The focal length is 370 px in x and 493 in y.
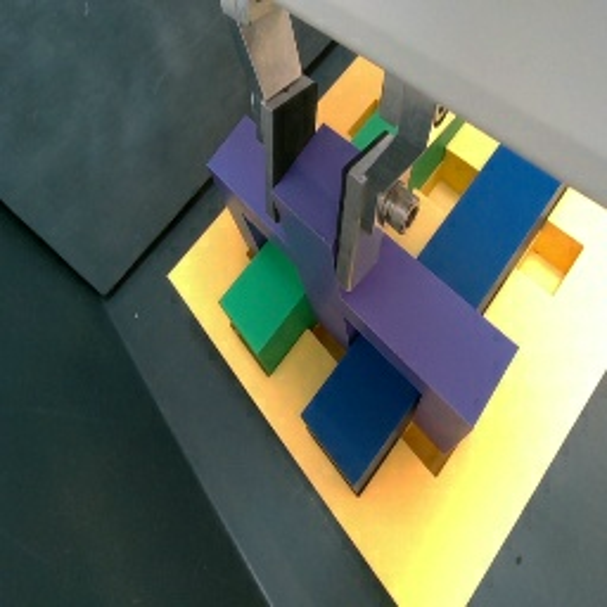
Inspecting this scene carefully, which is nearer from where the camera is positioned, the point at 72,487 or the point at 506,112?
the point at 506,112

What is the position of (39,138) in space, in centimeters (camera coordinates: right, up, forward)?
(-21.0, 10.3, 30.0)

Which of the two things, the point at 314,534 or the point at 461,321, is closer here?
the point at 461,321

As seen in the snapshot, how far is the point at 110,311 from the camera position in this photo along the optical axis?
33.5 cm

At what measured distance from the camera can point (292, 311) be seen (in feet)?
0.690

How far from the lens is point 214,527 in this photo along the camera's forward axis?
0.248 metres

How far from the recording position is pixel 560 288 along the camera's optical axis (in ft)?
0.684

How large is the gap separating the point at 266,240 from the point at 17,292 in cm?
17.9

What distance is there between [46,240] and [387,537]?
31.4 centimetres

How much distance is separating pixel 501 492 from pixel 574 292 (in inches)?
3.77

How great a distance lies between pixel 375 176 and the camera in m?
0.104

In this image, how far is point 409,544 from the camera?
182 mm

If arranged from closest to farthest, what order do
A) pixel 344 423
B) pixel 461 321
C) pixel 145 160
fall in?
pixel 461 321 → pixel 344 423 → pixel 145 160

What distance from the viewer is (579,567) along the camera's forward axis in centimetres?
20.8

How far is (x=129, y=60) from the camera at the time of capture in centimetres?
31.7

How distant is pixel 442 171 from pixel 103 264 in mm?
289

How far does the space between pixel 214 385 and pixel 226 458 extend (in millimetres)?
44

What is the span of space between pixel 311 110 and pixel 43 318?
230mm

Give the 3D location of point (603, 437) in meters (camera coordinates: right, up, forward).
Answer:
(0.189, -0.061, 0.226)

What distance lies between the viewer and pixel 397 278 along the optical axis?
15.6cm

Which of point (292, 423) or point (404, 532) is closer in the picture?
point (404, 532)

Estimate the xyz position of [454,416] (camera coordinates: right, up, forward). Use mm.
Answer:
(60, -32, 142)

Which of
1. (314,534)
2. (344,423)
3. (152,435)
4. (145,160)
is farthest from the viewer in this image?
(145,160)
